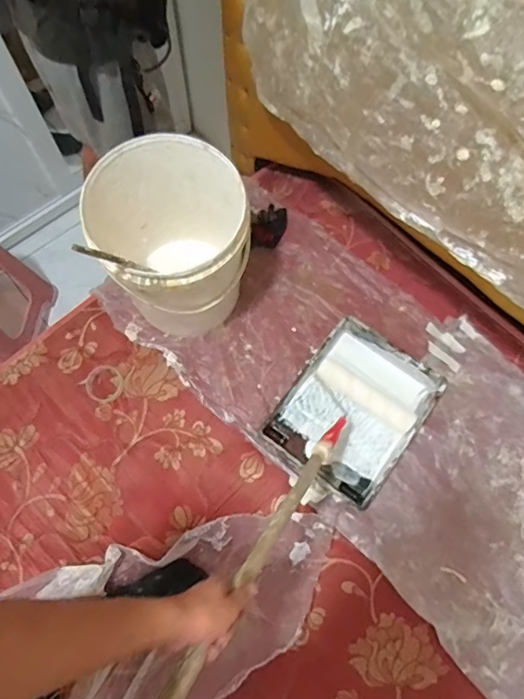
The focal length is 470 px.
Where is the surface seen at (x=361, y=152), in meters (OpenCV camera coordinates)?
(0.167, -0.331, 0.785)

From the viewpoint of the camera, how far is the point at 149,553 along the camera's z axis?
3.346ft

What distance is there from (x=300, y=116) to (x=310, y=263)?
1.236 ft

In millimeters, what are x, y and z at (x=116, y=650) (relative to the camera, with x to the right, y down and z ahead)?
(-136, 281, 437)

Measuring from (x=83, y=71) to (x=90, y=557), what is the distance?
0.983 m

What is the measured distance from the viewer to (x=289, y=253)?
1.205 metres

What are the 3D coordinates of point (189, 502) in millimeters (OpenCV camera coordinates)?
(-162, 342, 1044)

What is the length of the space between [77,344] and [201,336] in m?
0.295

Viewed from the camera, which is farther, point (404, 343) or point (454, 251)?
point (404, 343)

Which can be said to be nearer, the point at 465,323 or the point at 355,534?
the point at 355,534

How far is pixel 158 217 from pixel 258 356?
15.72 inches

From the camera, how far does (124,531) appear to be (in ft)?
3.369

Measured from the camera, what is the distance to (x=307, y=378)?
1.064 m

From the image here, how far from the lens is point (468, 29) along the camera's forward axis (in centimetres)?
59.6

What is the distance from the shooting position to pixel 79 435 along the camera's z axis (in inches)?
41.99

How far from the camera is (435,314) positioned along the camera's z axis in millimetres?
1144

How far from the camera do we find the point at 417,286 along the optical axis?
1170 millimetres

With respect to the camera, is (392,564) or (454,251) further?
(392,564)

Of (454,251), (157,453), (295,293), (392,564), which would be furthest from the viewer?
(295,293)

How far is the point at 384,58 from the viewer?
2.138 ft

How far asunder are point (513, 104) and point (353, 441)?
0.684 m

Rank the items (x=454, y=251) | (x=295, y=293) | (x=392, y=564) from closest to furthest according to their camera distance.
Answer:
(x=454, y=251) → (x=392, y=564) → (x=295, y=293)

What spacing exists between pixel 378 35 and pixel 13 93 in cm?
113.3
